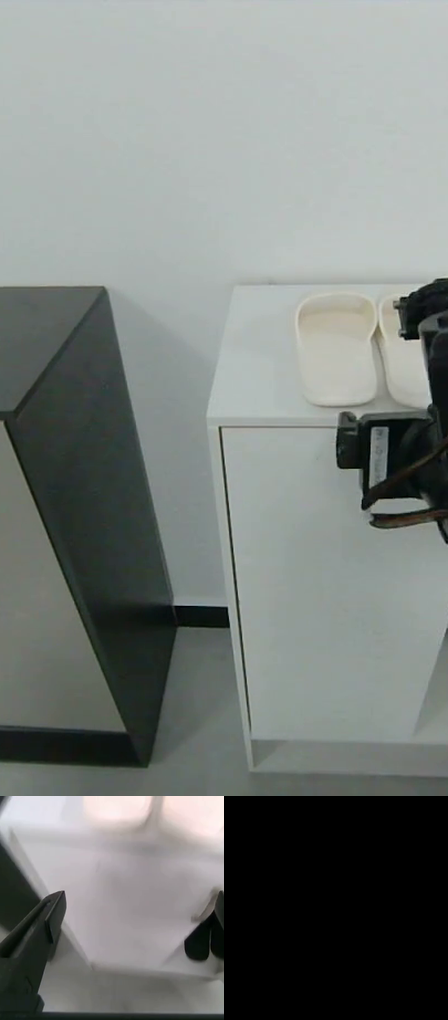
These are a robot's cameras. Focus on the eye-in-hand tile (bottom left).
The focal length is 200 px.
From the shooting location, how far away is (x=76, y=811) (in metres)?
0.302

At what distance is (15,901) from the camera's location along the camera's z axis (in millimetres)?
659

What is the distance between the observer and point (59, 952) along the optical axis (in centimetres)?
99.5

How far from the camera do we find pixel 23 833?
0.919 ft

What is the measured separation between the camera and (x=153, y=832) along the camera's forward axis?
0.821 ft

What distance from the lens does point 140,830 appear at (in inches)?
10.17

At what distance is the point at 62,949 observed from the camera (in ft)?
3.286

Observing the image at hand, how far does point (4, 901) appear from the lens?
0.617 metres

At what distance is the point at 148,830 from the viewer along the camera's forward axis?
259mm
